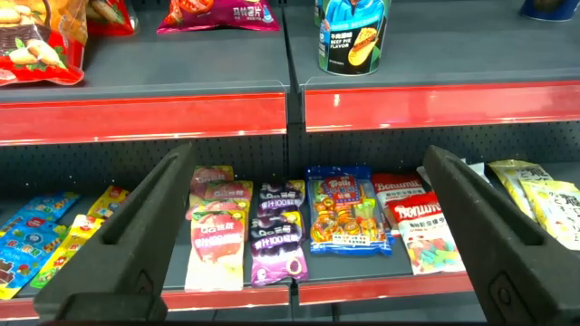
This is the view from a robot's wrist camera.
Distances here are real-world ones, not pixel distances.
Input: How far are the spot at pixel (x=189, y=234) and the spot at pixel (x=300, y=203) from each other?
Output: Roughly 24.7 centimetres in a straight line.
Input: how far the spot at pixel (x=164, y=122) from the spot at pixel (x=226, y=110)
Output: ~6.1 centimetres
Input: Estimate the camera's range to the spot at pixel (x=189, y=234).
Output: The spot at pixel (x=189, y=234) sits about 63.1 centimetres away.
